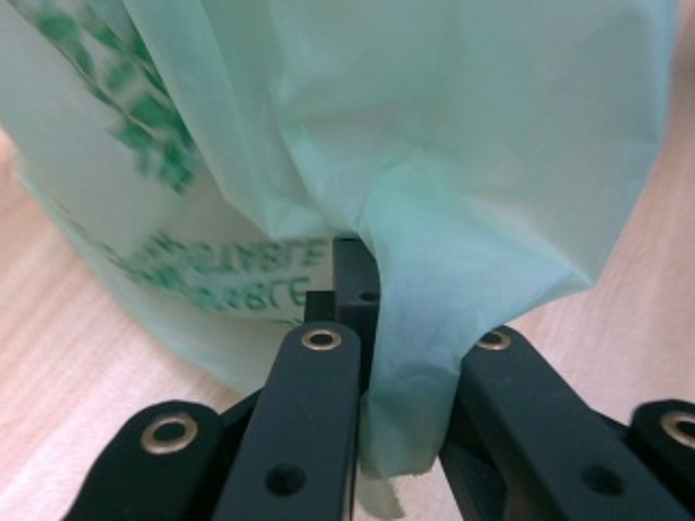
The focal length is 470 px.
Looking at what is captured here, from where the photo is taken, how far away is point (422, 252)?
90mm

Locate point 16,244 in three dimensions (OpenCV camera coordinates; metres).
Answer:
(-0.132, -0.006, 0.185)

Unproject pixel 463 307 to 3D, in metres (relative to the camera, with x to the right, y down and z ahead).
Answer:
(0.020, 0.008, 0.083)

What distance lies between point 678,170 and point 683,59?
0.095 meters

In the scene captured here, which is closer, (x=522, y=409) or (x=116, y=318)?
(x=522, y=409)

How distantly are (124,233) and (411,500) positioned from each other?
12.4 cm

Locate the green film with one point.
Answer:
(407, 359)

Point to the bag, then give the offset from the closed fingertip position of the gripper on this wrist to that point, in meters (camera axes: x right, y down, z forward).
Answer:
[216,278], offset (-0.051, 0.004, 0.043)

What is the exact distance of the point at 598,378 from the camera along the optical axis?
0.162m

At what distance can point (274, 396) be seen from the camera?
2.49 inches

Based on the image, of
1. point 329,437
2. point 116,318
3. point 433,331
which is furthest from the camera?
point 116,318

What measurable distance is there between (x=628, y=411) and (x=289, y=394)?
14.1 cm

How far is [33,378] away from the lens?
155 millimetres

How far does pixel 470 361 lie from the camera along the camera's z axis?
0.238 feet

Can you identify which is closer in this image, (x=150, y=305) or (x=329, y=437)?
(x=329, y=437)

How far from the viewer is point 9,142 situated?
0.217 meters

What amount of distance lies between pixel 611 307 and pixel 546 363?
12.7 cm

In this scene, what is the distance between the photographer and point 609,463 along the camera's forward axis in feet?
0.171

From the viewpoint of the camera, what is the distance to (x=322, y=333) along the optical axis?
0.254 ft
